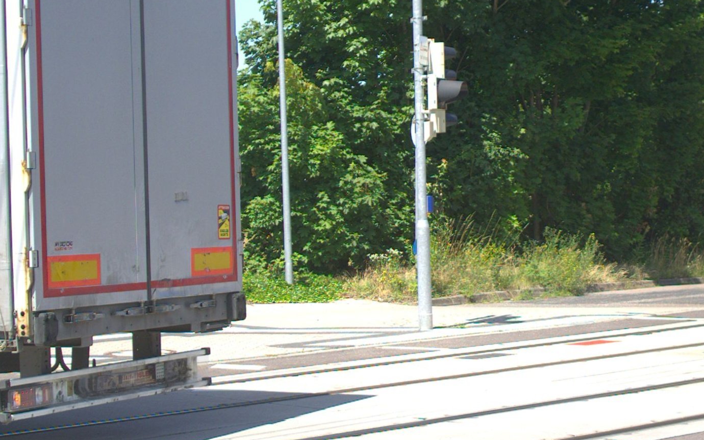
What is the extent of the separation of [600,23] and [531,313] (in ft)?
43.9

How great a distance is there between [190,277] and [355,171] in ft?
55.4

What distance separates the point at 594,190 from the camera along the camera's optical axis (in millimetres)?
32451

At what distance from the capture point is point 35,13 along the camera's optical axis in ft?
34.6

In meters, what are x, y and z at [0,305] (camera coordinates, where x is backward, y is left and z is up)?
(-10.75, 2.17, -0.52)

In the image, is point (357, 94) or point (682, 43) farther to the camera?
point (682, 43)

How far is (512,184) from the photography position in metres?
30.0

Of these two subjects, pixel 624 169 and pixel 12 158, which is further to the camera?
pixel 624 169

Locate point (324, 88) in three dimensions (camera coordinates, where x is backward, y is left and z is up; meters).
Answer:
(-27.99, 0.44, 2.09)

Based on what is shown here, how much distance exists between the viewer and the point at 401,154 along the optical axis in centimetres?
2887

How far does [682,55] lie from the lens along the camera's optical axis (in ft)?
107

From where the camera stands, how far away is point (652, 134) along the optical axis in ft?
108

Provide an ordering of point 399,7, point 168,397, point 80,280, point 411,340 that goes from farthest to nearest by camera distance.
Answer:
point 399,7
point 411,340
point 168,397
point 80,280

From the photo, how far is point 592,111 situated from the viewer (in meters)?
30.5

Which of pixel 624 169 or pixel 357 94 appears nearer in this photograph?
pixel 357 94

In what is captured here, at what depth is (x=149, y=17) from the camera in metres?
11.1

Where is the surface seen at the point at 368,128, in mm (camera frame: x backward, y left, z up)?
(-28703, -264, 1492)

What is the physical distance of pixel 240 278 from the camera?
11.9 metres

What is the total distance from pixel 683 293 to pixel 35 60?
18.9 meters

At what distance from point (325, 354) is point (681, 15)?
16299mm

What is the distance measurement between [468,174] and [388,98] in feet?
6.33

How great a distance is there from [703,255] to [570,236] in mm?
5308

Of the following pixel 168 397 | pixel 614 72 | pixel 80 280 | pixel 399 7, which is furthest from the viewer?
pixel 614 72
